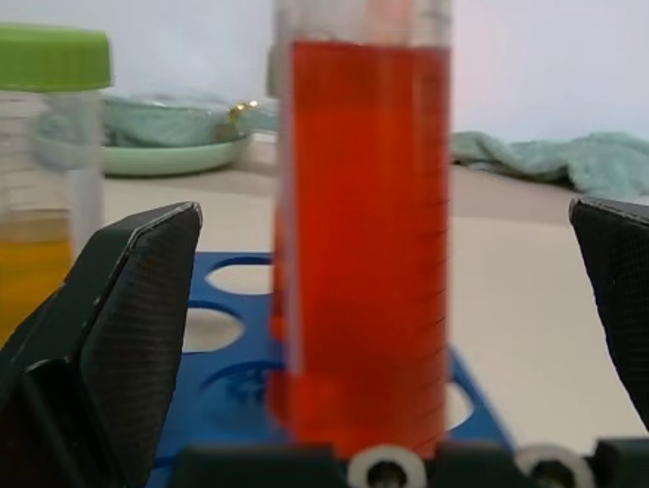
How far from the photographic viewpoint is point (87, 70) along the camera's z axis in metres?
0.12

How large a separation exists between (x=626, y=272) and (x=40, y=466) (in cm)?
7.9

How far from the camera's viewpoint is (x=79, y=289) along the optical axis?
0.07 meters

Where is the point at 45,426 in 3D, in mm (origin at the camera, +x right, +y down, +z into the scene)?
(-29, 19, 61)

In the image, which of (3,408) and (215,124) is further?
(215,124)

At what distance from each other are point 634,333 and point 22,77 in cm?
12.1

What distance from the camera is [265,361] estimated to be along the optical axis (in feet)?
0.48

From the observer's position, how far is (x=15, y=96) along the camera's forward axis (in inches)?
4.77

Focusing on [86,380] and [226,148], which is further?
[226,148]

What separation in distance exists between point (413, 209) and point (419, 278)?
12mm

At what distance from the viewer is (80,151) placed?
13.4 cm

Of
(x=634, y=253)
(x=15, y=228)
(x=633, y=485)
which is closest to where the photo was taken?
(x=633, y=485)

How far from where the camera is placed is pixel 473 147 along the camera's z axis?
59.8 centimetres

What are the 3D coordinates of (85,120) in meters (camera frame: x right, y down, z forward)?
(-0.053, -0.028, 0.131)

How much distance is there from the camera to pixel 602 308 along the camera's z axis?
0.09 meters

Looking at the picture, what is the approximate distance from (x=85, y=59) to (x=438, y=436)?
103 millimetres

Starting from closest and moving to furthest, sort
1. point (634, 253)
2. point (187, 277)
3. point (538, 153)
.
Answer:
point (634, 253) < point (187, 277) < point (538, 153)

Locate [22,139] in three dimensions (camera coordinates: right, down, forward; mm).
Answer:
(-65, -23, 126)

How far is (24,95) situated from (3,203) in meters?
0.03

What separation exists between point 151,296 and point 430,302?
0.05m

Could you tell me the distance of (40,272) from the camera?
0.14m

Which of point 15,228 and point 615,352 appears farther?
point 15,228

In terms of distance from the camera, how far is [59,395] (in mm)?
62
